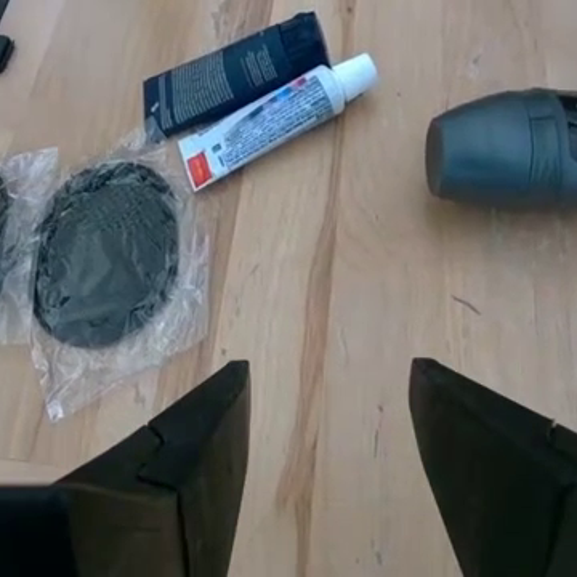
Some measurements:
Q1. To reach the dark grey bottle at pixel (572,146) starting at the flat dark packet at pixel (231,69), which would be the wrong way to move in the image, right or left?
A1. Left.

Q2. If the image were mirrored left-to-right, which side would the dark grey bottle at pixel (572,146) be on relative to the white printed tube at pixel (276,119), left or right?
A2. Left.

